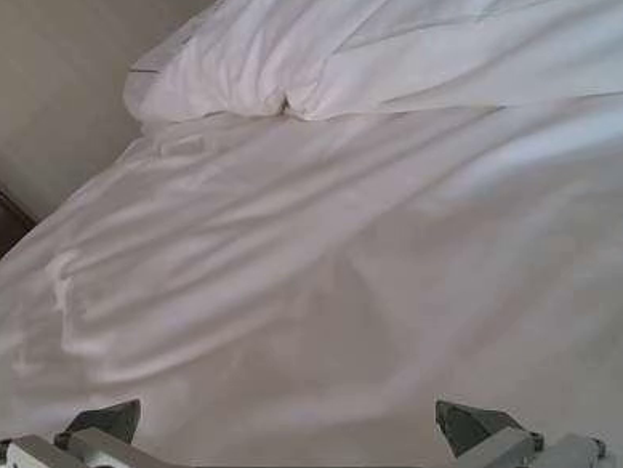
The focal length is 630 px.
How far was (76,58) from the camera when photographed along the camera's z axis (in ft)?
10.730

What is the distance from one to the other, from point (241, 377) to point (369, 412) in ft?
0.370

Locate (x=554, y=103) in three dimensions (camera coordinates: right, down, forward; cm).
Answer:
(12.6, -6.7, 34.2)

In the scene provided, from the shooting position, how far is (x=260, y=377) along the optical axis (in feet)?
1.138

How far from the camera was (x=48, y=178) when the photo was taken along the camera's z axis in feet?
10.756

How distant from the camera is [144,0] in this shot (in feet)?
11.112

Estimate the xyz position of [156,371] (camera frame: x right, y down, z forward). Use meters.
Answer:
(-0.118, 0.104, 0.464)

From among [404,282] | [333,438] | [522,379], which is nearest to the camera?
[522,379]

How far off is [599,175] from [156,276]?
1.340 feet

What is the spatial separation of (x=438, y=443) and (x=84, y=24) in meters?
3.487

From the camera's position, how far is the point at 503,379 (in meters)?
0.237

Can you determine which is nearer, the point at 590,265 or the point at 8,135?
the point at 590,265

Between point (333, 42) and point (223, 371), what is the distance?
0.927 feet

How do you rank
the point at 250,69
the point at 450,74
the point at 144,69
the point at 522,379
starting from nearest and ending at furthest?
the point at 522,379
the point at 450,74
the point at 250,69
the point at 144,69

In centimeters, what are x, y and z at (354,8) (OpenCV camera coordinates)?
(3.3, -17.6, 50.7)

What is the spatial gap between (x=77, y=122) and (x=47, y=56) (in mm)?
361

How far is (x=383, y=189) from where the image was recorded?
40.6cm

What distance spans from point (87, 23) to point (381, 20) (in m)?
3.223

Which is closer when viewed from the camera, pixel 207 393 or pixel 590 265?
pixel 590 265

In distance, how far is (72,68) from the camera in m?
3.271

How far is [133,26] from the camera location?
3378 millimetres

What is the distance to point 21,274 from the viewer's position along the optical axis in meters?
1.056

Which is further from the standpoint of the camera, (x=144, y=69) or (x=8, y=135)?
(x=8, y=135)
